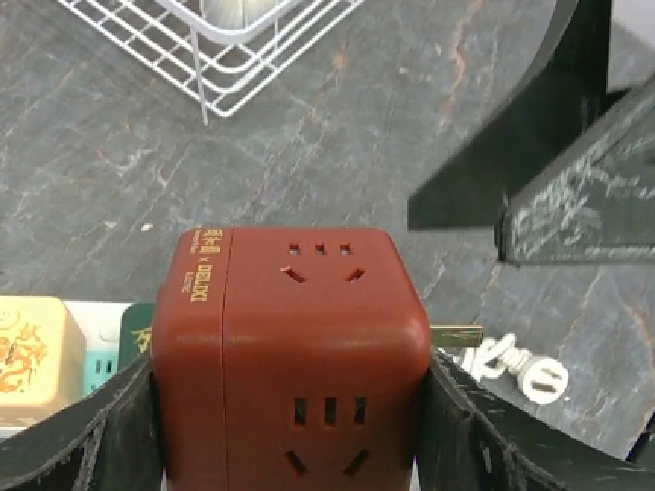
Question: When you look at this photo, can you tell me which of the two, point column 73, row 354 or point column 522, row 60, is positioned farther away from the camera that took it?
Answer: Point column 522, row 60.

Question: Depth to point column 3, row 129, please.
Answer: 0.438m.

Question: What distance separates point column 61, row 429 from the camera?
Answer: 0.091m.

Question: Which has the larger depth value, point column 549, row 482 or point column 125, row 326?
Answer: Point column 125, row 326.

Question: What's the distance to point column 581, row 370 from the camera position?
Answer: 0.431m.

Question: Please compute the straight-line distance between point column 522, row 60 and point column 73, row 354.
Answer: 0.473m.

